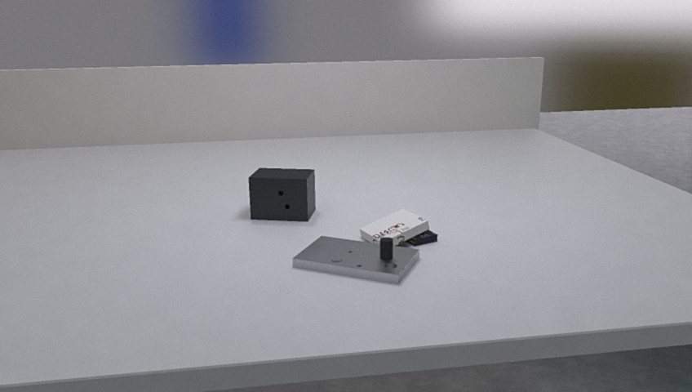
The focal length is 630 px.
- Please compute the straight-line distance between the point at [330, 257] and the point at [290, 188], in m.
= 0.214
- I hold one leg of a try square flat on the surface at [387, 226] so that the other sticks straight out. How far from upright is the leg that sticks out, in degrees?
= 14
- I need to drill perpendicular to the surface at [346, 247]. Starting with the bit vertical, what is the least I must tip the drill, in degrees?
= 0
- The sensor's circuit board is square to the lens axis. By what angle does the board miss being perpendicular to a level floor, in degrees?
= 17
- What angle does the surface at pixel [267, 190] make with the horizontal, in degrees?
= 90
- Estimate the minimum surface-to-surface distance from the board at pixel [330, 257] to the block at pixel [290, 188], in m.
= 0.107
